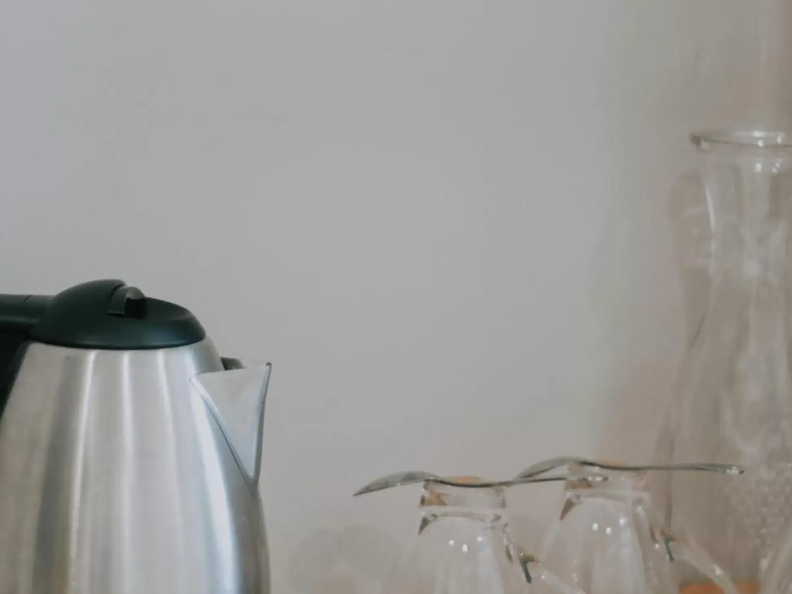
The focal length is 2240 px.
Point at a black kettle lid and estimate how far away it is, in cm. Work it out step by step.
Pixel: (115, 319)
Opposite edges: (41, 316), (201, 324)
Span in pixels = sqrt((201 - 41)**2 + (324 - 316)**2) = 160 px
Real span ~ 7.3 cm
Depth = focal length * real span / span in pixels = 2240 * 7.3 / 160 = 102.2 cm
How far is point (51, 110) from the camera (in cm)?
111.5
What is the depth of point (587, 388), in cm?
134.4
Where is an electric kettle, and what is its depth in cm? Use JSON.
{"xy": [72, 534], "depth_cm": 99.3}
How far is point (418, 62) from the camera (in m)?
1.244
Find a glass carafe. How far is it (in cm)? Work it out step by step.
Pixel: (744, 349)
Opposite edges: (722, 566), (766, 131)
Span in pixels = sqrt((766 - 722)**2 + (566 - 131)**2) = 437 px
Real span ~ 26.3 cm
Depth = focal length * real span / span in pixels = 2240 * 26.3 / 437 = 134.8 cm
